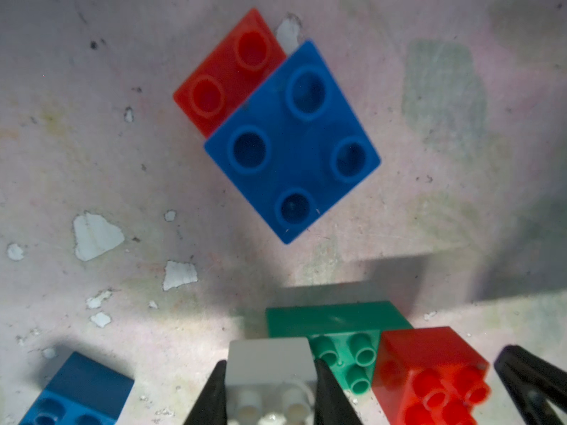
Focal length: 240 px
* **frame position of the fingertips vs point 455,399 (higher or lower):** higher
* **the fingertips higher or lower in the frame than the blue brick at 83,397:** higher
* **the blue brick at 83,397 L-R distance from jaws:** 80 millimeters left
